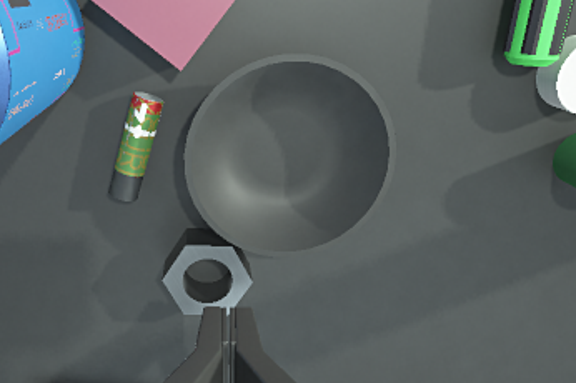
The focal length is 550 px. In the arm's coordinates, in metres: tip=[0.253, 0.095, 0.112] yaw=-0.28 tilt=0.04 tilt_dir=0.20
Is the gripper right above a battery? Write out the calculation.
Battery: pixel (135, 145)
Where the gripper would land: (219, 228)
Offset right in the picture ≈ -0.037 m
Offset up in the picture ≈ 0.036 m
Picture right, in the arm's axes = (cos(yaw), sin(yaw)) = (cos(-0.28), sin(-0.28)) = (0.961, -0.276)
Picture up, in the arm's axes = (-sin(yaw), cos(yaw)) = (0.276, 0.961)
Move = offset right × picture right + offset up × picture up = -0.037 × (0.961, -0.276) + 0.036 × (0.276, 0.961) = (-0.026, 0.045) m
Target = tip + move = (0.253, 0.095) + (-0.026, 0.045) = (0.227, 0.140) m
Distance to move = √((-0.026)² + 0.045²) = 0.052 m
Lined up (within 0.02 m)? 0.052 ≥ 0.02, so no
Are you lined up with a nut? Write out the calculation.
Nut: pixel (198, 290)
Where the gripper would land: (219, 228)
Offset right in the picture ≈ -0.010 m
Offset up in the picture ≈ -0.042 m
Picture right, in the arm's axes = (cos(yaw), sin(yaw)) = (cos(-0.28), sin(-0.28)) = (0.961, -0.276)
Picture up, in the arm's axes = (-sin(yaw), cos(yaw)) = (0.276, 0.961)
Move = offset right × picture right + offset up × picture up = -0.010 × (0.961, -0.276) + (-0.042) × (0.276, 0.961) = (-0.021, -0.038) m
Target = tip + move = (0.253, 0.095) + (-0.021, -0.038) = (0.232, 0.057) m
Distance to move = √((-0.021)² + (-0.038)²) = 0.043 m
Lined up (within 0.02 m)? 0.043 ≥ 0.02, so no
